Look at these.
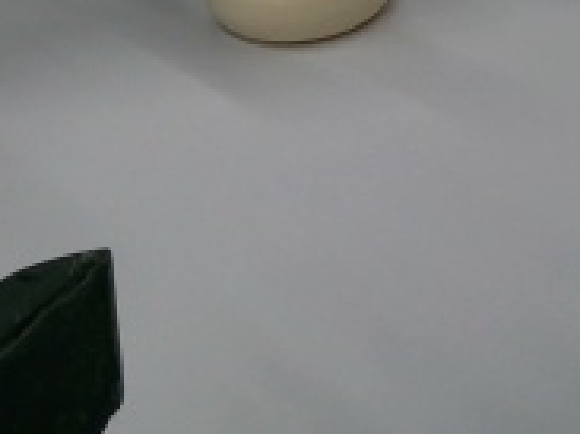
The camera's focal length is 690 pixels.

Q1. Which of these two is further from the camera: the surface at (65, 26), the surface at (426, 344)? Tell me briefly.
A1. The surface at (65, 26), by depth.

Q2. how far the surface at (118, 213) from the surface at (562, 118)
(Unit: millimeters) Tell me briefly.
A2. Close to 184 millimetres.

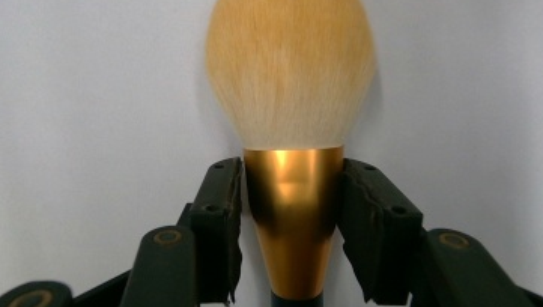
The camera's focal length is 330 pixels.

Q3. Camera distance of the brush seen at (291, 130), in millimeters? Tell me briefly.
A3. 77 millimetres.

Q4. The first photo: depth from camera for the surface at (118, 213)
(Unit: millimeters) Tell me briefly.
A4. Roughly 280 millimetres.

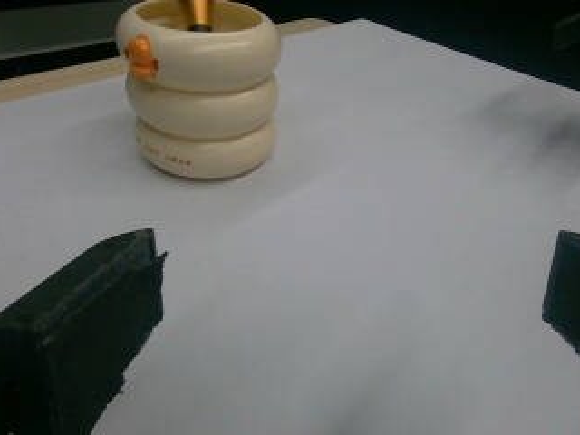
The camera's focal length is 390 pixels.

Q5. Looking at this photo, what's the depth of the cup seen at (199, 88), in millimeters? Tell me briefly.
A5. Somewhere near 237 millimetres.

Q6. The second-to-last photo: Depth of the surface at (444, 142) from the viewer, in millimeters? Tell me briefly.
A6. The surface at (444, 142) sits about 119 millimetres away.

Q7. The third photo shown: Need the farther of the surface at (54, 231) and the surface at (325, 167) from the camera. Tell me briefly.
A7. Looks like the surface at (325, 167).

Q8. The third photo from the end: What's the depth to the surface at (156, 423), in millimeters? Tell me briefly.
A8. The depth is 207 millimetres.

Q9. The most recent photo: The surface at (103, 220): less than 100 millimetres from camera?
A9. No

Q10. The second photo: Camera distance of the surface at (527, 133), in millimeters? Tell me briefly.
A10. It's roughly 121 millimetres from the lens.

